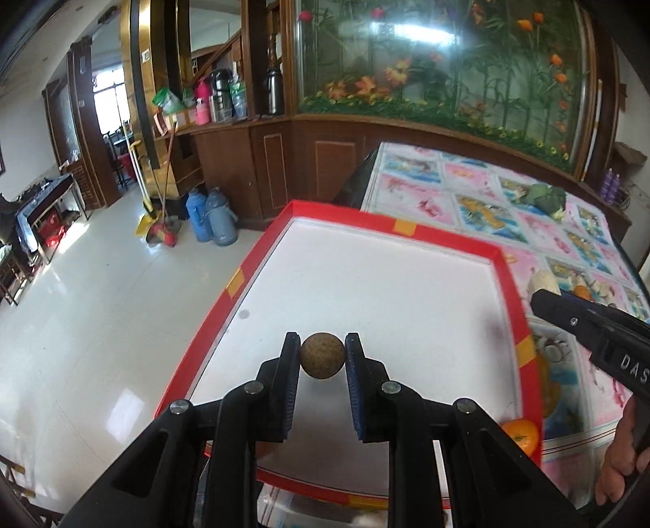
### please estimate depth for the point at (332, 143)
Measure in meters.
approximately 1.249 m

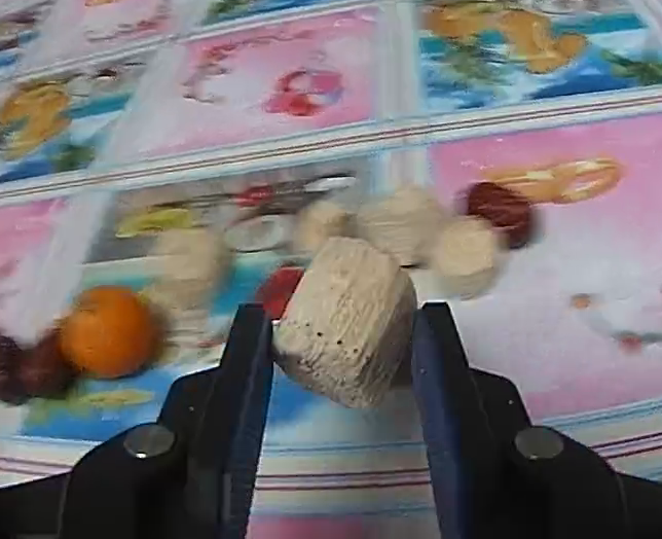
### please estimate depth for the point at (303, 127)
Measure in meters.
approximately 0.285 m

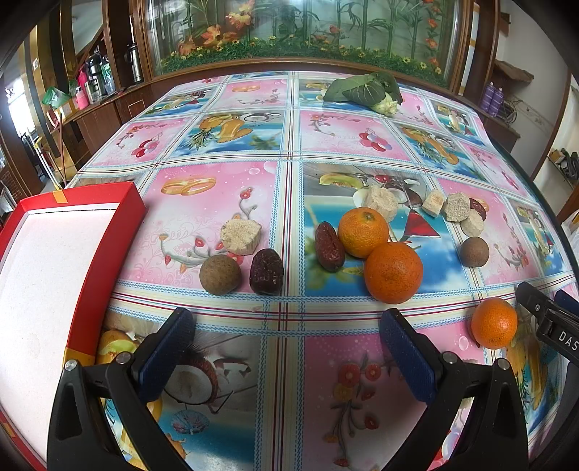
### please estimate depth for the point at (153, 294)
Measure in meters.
approximately 0.119 m

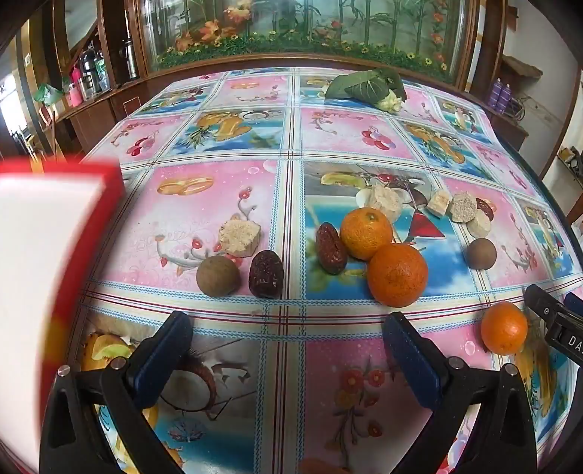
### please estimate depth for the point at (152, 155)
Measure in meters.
approximately 0.217 m

